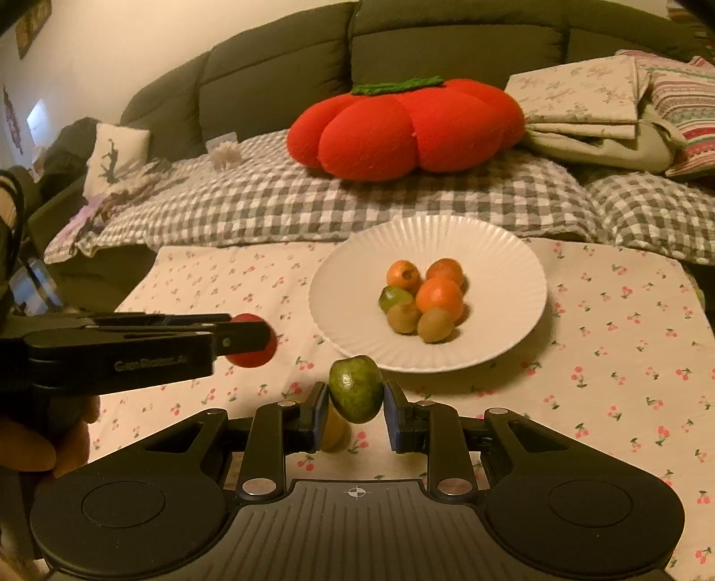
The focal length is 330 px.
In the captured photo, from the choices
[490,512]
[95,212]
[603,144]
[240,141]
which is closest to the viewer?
[490,512]

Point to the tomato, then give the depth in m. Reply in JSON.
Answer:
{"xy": [248, 355], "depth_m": 0.190}

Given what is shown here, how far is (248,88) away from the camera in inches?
33.32

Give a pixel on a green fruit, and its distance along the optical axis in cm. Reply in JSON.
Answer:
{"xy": [356, 393], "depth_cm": 13.0}

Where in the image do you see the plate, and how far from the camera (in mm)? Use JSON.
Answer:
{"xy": [513, 267], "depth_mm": 285}

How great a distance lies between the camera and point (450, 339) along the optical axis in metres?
0.258

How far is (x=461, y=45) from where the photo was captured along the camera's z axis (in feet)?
1.989

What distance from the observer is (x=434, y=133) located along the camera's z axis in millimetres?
345

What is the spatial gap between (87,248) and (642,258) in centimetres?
114.7

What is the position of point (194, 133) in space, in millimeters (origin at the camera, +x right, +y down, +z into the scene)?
(-597, -635, 982)

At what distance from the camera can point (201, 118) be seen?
3.122ft

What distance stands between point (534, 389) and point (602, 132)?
1.389 ft

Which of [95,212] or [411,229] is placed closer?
[411,229]

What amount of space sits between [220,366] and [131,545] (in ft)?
0.970

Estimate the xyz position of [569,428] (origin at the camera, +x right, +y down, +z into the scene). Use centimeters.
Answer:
(15.1, 8.5, 19.3)

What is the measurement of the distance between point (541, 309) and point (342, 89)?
85.8 centimetres

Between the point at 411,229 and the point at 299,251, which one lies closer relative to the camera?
the point at 411,229

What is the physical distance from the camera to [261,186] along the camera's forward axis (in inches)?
19.11

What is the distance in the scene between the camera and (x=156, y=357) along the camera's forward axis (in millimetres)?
110

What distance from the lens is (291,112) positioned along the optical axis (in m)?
0.837
